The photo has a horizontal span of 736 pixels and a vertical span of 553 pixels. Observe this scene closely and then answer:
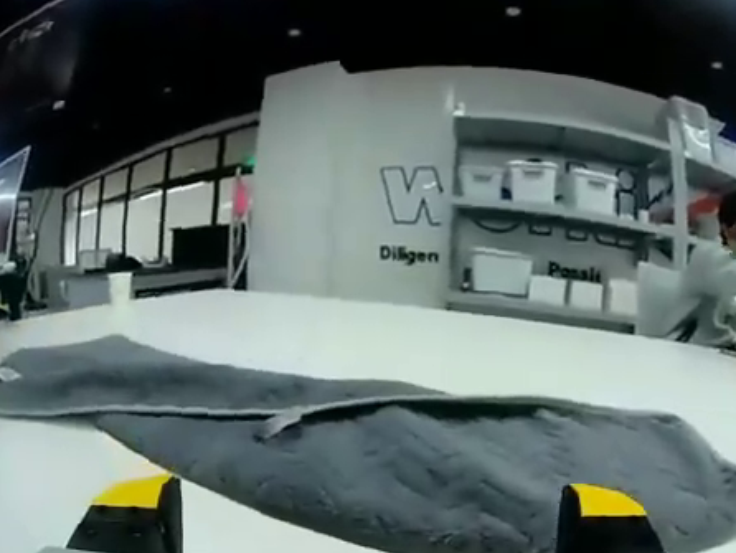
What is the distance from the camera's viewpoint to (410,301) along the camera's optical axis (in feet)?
8.882

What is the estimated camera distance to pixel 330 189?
2.764 meters

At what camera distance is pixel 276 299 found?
1022 mm

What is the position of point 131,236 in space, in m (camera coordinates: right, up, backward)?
(-3.529, 0.729, -4.375)

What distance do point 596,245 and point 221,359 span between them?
8.691 feet

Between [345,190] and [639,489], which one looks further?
[345,190]

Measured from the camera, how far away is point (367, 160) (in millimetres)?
2764

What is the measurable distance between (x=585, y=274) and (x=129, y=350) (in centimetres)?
270.1

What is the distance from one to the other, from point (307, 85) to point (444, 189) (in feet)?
5.006

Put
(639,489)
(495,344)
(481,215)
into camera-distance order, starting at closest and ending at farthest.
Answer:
(639,489), (495,344), (481,215)

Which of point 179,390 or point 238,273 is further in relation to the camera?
point 238,273

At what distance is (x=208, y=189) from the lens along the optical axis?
3.871 meters

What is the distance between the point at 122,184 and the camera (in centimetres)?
443.4

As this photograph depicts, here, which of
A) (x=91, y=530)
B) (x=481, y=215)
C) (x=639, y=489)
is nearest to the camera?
(x=91, y=530)

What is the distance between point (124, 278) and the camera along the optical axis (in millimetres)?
751

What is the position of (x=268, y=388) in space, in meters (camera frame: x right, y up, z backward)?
(-0.091, -0.100, -0.295)

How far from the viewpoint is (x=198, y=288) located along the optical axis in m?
2.716

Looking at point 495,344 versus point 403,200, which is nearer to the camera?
point 495,344

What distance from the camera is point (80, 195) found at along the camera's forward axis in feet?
16.031

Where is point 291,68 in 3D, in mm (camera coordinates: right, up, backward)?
(-683, 1966, -2787)

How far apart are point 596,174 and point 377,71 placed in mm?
2007

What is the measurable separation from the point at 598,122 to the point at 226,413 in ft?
10.061

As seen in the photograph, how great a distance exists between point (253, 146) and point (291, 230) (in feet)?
5.071
